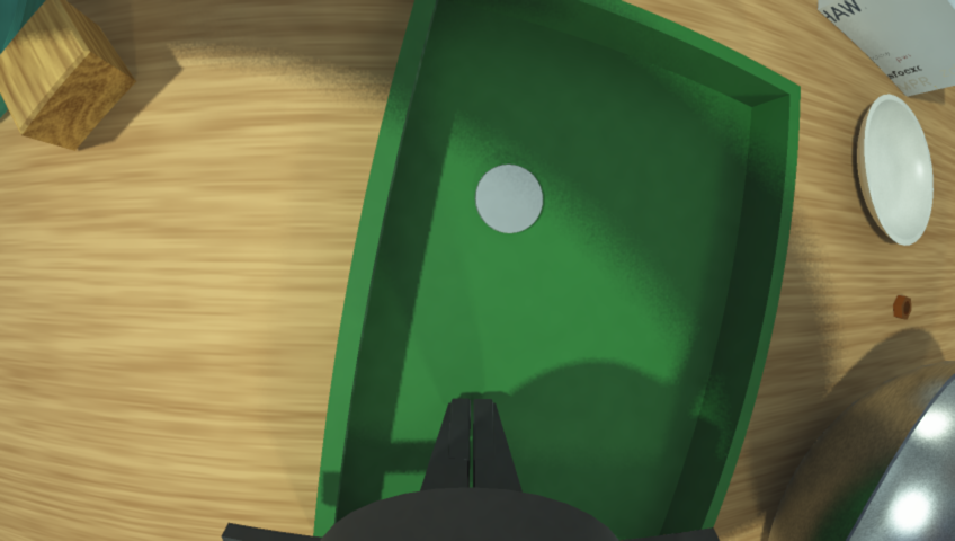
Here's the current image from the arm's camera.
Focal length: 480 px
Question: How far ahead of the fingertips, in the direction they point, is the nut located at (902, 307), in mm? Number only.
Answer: 48

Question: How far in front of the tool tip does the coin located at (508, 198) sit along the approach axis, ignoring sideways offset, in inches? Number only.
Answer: 0.9

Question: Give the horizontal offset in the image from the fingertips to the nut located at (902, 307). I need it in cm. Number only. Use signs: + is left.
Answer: -24.7

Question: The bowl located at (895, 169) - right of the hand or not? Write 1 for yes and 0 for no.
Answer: 1

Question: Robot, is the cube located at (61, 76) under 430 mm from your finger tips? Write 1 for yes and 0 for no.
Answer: 1

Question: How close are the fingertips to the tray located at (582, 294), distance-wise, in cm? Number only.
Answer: 5.7

